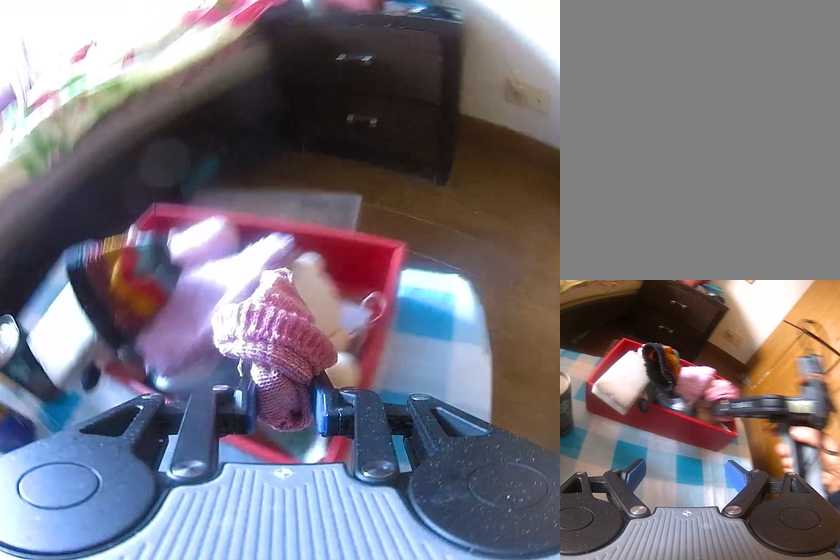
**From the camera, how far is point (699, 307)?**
77.8 cm

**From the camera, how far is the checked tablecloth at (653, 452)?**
26.9 cm

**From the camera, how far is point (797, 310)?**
84.3 cm

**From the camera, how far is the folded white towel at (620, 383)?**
19.3 cm

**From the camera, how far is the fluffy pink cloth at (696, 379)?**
29.4 cm

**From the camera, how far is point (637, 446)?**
25.9 cm

